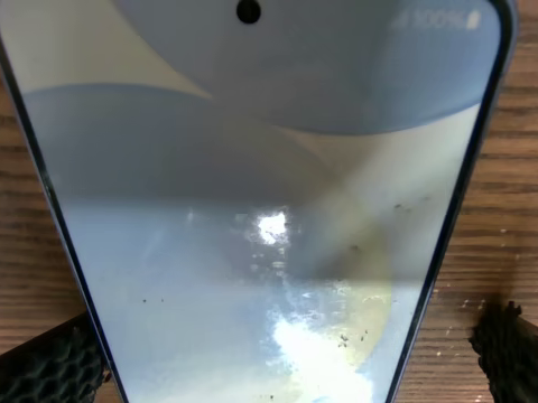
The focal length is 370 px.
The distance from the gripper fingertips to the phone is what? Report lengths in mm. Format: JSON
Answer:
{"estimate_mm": 57}
